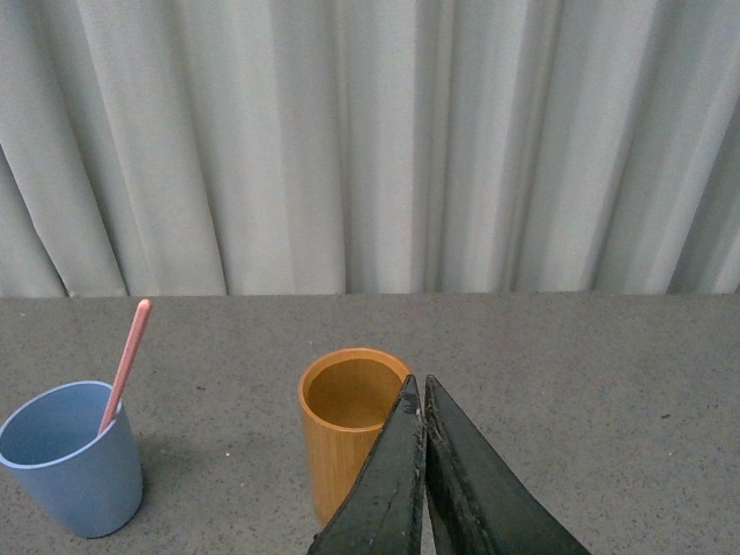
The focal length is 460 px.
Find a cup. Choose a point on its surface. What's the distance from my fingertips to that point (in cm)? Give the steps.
Where the fingertips would meet: pixel (406, 386), depth ≈ 10.0 cm
Cup: pixel (81, 473), depth ≈ 30.7 cm
Forward = object depth − fingertip depth = 30.7 − 10.0 = 20.7 cm
Right of the fingertips ≈ -20.3 cm
Down from the fingertips ≈ 10.6 cm
Distance = √(forward² + right² + down²) = √(20.7² + (-20.3)² + 10.6²) = 30.9 cm
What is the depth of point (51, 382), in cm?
50.7
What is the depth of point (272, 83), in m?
0.507
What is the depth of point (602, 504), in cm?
37.6
